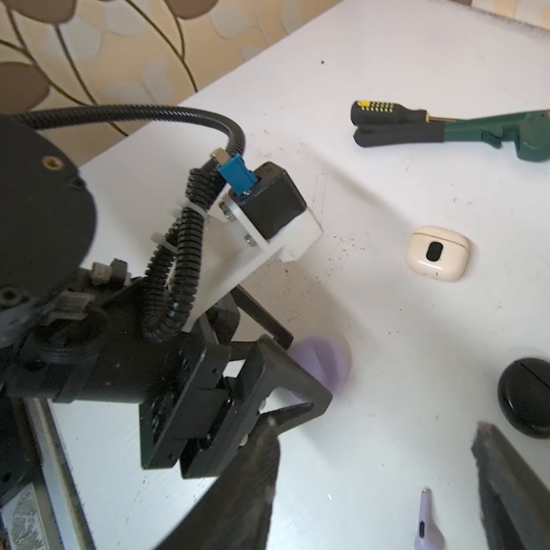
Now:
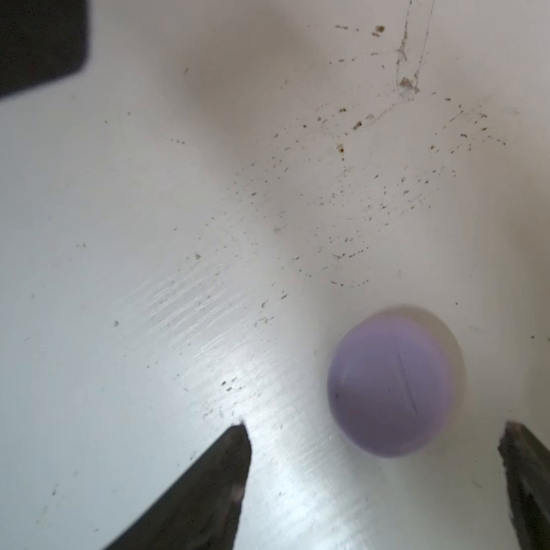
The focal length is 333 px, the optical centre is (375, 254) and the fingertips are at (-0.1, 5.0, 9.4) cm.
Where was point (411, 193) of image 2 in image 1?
[321, 282]
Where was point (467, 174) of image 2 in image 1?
[348, 267]
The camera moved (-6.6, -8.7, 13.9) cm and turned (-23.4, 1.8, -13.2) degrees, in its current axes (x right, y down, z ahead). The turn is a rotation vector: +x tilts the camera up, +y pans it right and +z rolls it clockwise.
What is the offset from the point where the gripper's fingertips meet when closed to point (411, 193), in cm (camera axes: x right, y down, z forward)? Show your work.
In image 1: (321, 282)
Lens distortion: small
With the camera's turn undone = (321, 282) rotated by (23.4, -1.8, 13.2) degrees = (318, 127)
Disparity in x = 318 − 411 = -93 px
Pixels from centre = 318 − 375 = -57 px
Depth = (focal length × move right − pixels from centre × move ahead) ÷ disparity = (333 × (-6.6) − (-57) × 13.9) ÷ (-93) = (-2197.8 − (-792.3)) ÷ (-93) = -1405.5 ÷ (-93) = 15.1 cm
Right of the camera ≈ 1.6 cm
Down from the camera ≈ -2.6 cm
From the fingertips = (right, down, depth) − fingertips = (1.6, -2.6, 15.1) − (-0.1, 5.0, 9.4) = (1.7, -7.6, 5.7) cm
Would closing now pinch that exact spot? no
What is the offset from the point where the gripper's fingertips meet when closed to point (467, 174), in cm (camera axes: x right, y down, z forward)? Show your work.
In image 1: (348, 267)
Lens distortion: small
With the camera's turn undone = (348, 267) rotated by (23.4, -1.8, 13.2) degrees = (349, 118)
Disparity in x = 349 − 467 = -118 px
Pixels from centre = 349 − 375 = -26 px
Depth = (focal length × move right − pixels from centre × move ahead) ÷ disparity = (333 × (-6.6) − (-26) × 13.9) ÷ (-118) = (-2197.8 − (-361.4)) ÷ (-118) = -1836.4 ÷ (-118) = 15.6 cm
Right of the camera ≈ 4.3 cm
Down from the camera ≈ -3.5 cm
From the fingertips = (right, down, depth) − fingertips = (4.3, -3.5, 15.6) − (-0.1, 5.0, 9.4) = (4.4, -8.5, 6.2) cm
Would closing now pinch that exact spot? no
